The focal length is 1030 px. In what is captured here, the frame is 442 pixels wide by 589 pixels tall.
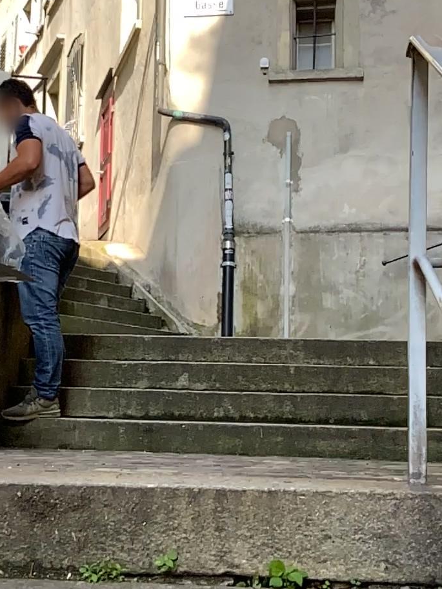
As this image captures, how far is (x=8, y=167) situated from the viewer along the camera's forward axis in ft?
15.8

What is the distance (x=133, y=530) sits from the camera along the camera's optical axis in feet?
6.20

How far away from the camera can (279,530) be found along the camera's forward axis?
74.6 inches

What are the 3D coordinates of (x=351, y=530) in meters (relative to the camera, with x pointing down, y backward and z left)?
(0.43, -1.89, -0.24)

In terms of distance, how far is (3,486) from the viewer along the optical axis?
1943mm

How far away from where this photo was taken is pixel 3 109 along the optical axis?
4.73m

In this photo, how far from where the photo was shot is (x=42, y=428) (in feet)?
14.5

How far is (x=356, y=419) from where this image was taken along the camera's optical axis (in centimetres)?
477

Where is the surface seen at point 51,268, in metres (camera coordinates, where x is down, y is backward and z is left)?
(-0.12, -4.84, 0.80)

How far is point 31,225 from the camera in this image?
480 centimetres

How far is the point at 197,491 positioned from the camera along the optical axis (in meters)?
1.94
